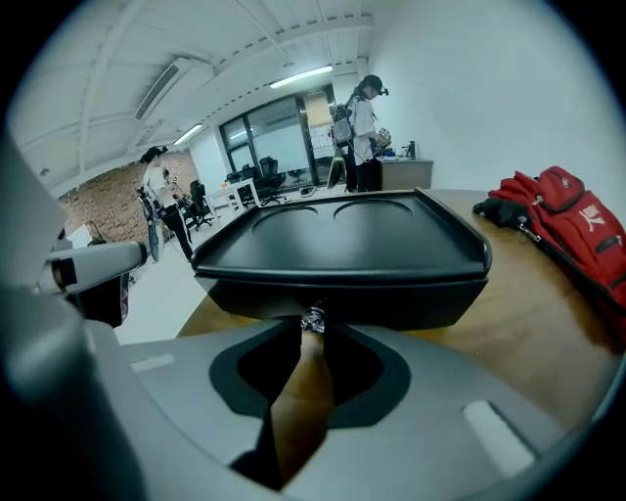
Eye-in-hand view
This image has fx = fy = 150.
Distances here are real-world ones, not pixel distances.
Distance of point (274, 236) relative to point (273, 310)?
6.0 cm

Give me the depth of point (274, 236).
12.3 cm

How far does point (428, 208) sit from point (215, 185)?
535.4 cm

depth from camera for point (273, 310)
10.4 cm

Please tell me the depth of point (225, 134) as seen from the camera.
324.6 cm

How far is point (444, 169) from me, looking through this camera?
84.3 cm

